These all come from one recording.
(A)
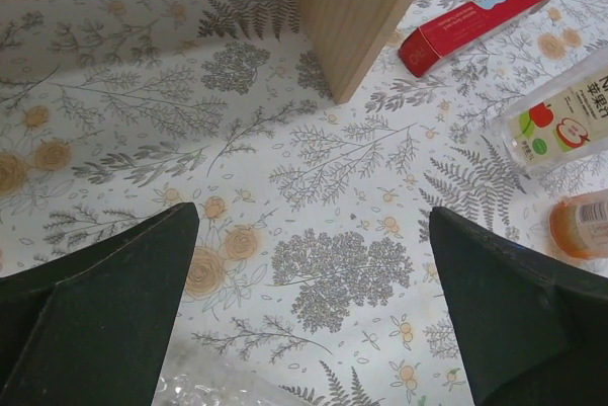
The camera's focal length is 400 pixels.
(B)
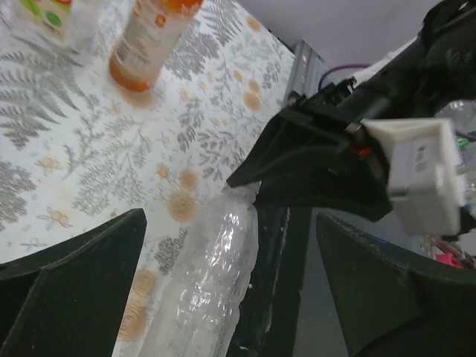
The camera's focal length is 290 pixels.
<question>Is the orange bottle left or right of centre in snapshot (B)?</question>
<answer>Left.</answer>
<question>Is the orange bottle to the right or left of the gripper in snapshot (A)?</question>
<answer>Right.</answer>
